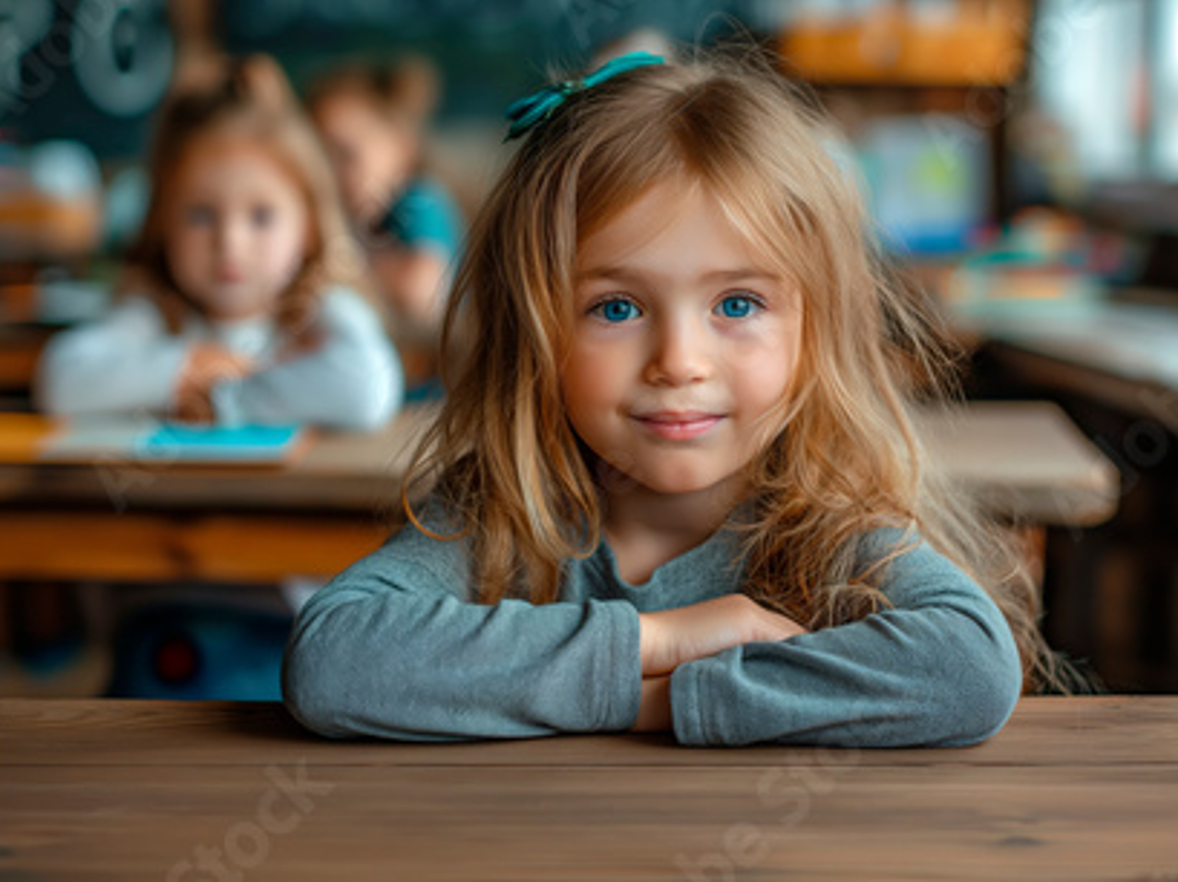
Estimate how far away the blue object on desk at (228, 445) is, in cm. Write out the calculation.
Endpoints: (138, 442), (294, 444)
Physical span ≈ 19.1 cm
Apparent span = √((294 - 138)² + (444 - 442)²) = 156 px
Focal length ≈ 1420 px
Distance from the camera = focal length × physical span / apparent span = 1420 × 19.1 / 156 = 173.9 cm
